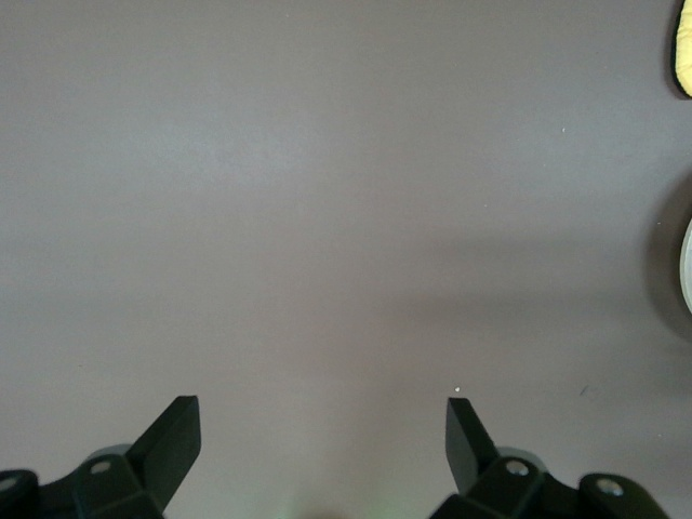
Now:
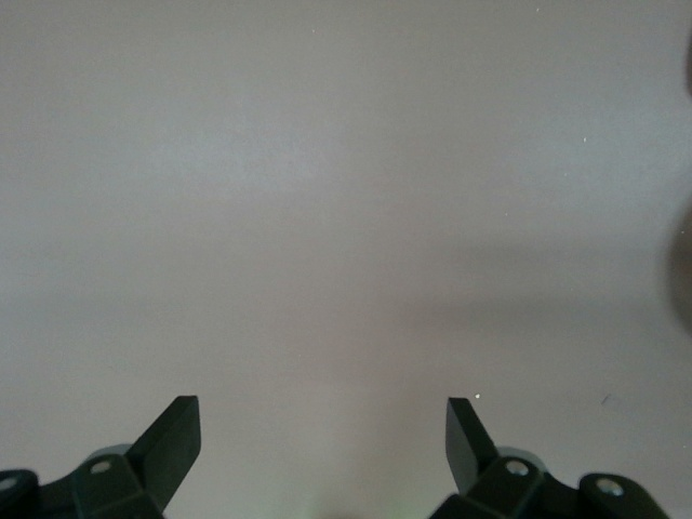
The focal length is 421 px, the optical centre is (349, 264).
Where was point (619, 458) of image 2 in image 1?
[596, 448]
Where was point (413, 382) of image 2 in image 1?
[393, 376]
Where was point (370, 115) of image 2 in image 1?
[347, 103]
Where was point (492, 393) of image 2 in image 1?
[472, 385]
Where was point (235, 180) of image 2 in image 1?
[207, 170]
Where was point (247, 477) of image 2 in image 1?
[224, 475]
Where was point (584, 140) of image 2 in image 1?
[563, 130]
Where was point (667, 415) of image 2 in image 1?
[643, 405]
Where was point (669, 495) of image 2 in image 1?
[644, 483]
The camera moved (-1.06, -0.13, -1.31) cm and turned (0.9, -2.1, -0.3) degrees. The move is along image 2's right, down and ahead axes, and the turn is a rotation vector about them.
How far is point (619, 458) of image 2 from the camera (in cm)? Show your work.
In image 1: (596, 448)
Lens distortion: small
Without the rotation = (596, 448) rotated by (-0.9, 2.1, 0.3) degrees = (618, 462)
Shift in y = 462 - 458 = 4 px, too small to triangulate
Estimated depth: about 63.1 cm
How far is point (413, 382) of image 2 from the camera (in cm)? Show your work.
In image 1: (393, 376)
Lens distortion: small
Without the rotation = (393, 376) rotated by (-0.9, 2.1, 0.3) degrees = (408, 384)
Shift in x = 408 - 413 = -5 px, too small to triangulate
Estimated depth: about 63.4 cm
